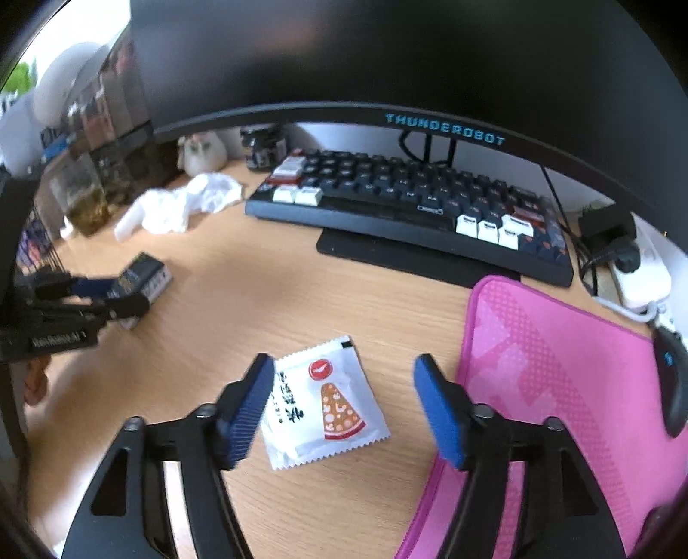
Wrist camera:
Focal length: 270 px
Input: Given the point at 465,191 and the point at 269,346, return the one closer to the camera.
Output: Looks like the point at 269,346.
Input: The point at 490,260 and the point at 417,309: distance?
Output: Around 7.5 centimetres, point to point.
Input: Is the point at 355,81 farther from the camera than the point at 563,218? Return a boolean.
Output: False
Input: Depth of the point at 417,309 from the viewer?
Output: The point at 417,309 sits about 16.9 centimetres away.
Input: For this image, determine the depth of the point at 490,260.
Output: I'd say 18.2 centimetres.
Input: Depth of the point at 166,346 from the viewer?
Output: Around 15.2 centimetres.
